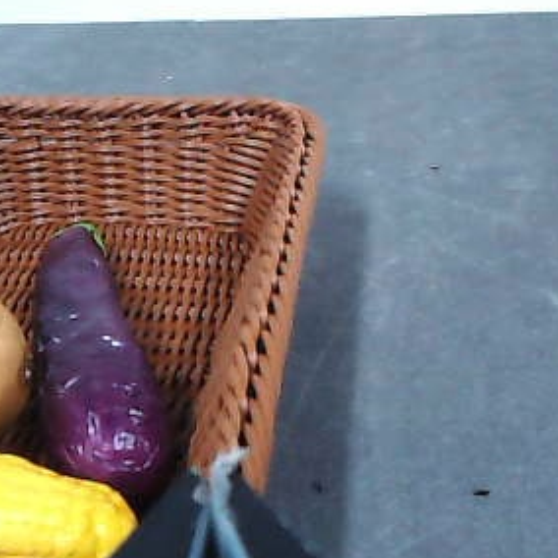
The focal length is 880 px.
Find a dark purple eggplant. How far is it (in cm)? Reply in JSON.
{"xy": [103, 413], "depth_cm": 25.1}
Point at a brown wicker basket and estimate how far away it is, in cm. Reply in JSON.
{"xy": [195, 183], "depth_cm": 40.9}
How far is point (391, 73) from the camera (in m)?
0.602
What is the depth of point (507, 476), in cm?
29.3
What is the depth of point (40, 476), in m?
0.237
